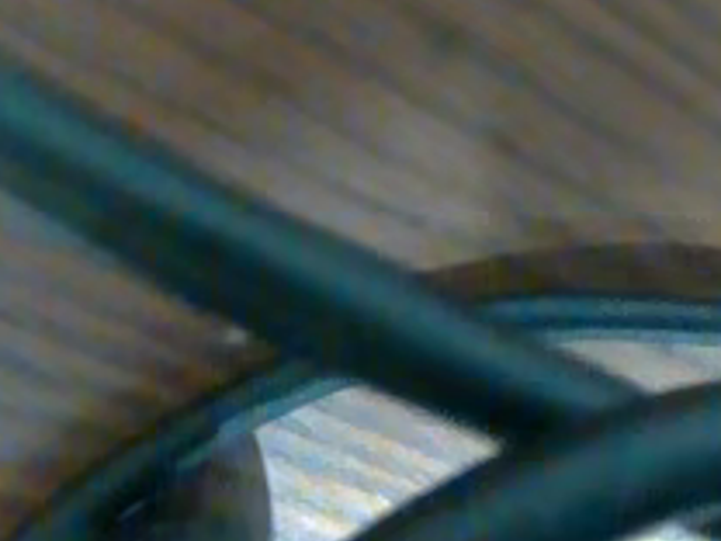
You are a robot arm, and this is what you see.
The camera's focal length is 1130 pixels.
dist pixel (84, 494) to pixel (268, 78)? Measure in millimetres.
37 mm
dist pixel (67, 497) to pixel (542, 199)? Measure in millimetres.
44 mm
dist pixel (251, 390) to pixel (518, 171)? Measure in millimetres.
27 mm
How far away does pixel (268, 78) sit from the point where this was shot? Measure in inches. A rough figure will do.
3 in
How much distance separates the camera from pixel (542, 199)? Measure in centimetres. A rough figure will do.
9 cm
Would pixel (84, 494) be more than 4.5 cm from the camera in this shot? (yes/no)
yes
